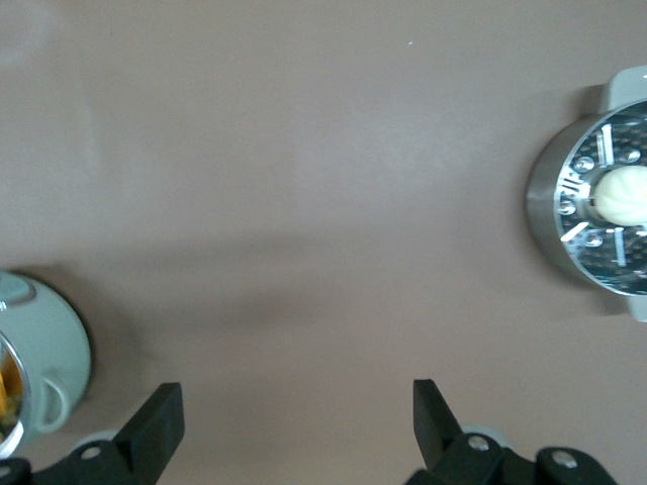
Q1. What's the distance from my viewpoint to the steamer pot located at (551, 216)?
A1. 47.6 cm

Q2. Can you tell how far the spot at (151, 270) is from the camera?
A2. 57.5 cm

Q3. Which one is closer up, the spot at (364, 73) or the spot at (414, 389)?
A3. the spot at (414, 389)

